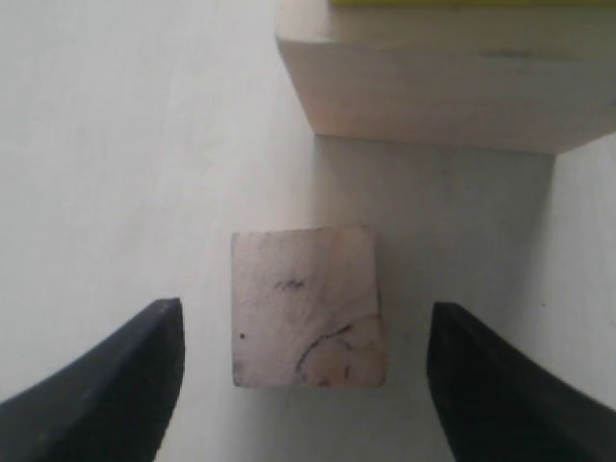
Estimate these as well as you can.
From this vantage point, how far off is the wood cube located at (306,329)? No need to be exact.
5 inches
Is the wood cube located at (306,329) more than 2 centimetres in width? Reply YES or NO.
YES
